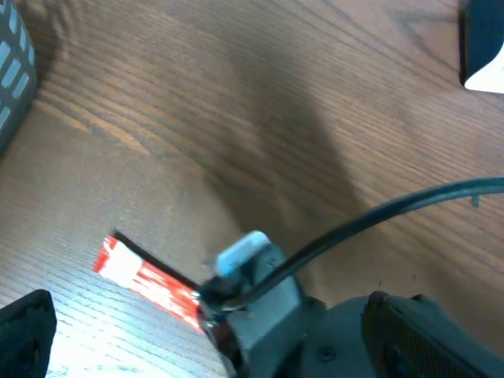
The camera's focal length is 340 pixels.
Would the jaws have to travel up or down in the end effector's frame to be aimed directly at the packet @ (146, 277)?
It's down.
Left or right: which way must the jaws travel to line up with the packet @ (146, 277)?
Going by the photo, left.
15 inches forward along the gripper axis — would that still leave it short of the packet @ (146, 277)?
No
